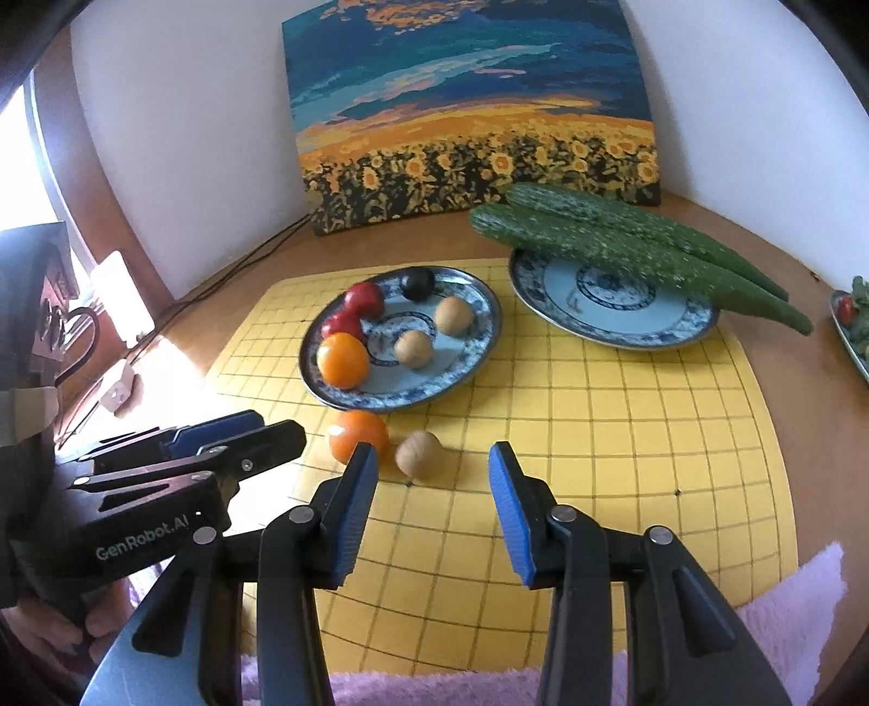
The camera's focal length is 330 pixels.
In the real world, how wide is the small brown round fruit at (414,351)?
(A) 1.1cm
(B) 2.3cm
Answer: B
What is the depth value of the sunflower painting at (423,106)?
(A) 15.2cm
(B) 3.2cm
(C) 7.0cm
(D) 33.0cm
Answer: D
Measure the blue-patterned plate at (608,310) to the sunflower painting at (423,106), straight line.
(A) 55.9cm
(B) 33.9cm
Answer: B
